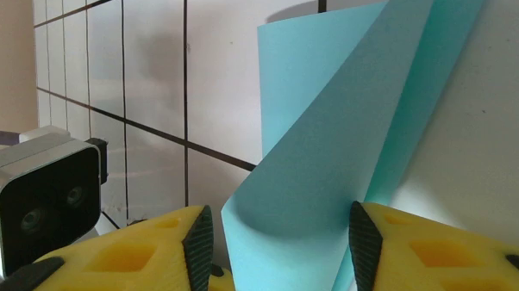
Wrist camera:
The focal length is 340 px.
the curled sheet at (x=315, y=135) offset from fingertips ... Right by 8 mm / up by 27 mm / forward by 2 mm
